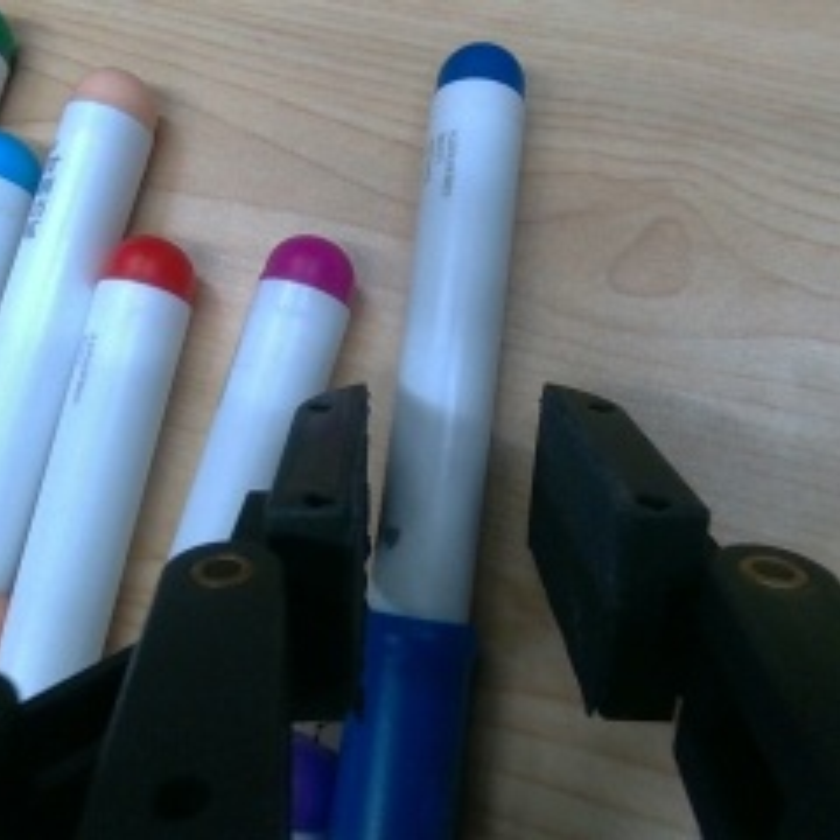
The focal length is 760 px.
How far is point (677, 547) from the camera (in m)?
0.07
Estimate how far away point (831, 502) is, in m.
0.11
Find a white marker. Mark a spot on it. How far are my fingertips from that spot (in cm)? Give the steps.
Where the fingertips would meet: at (436, 463), depth ≈ 11.2 cm
White marker: at (64, 586), depth ≈ 11.0 cm
Ahead = object depth - fingertip depth = 11.0 - 11.2 = -0.2 cm
Right of the fingertips ≈ -5.4 cm
Down from the fingertips ≈ 1.8 cm
Total distance = √(ahead² + right² + down²) = √((-0.2)² + (-5.4)² + 1.8²) = 5.7 cm
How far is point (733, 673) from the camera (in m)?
0.06
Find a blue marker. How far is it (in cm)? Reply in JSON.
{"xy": [407, 733], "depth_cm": 9.7}
